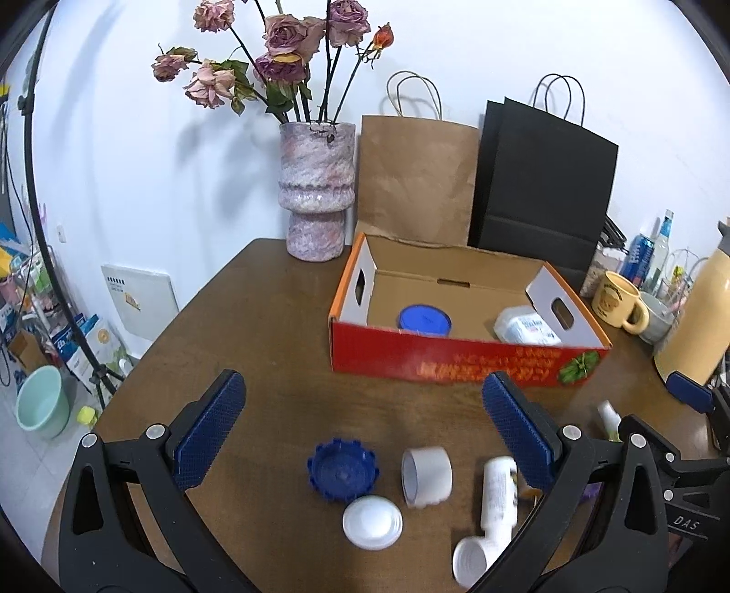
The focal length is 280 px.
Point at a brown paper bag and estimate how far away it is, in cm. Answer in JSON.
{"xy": [416, 163], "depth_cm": 42.4}
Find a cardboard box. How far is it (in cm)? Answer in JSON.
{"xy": [388, 274], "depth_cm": 45.9}
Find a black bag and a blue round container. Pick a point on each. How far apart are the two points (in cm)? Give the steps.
Black bag: at (546, 171), depth ≈ 35.2 cm
Blue round container: at (429, 319), depth ≈ 34.0 cm
Difference across the image ≈ 31.0 cm
Depth difference = 35.2 - 34.0 = 1.2 cm
Total distance = sqrt(difference across the image^2 + depth difference^2) = sqrt(31.0^2 + 1.2^2) = 31.0 cm
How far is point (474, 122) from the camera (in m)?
0.418
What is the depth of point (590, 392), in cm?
25.4
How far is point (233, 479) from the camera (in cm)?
16.8
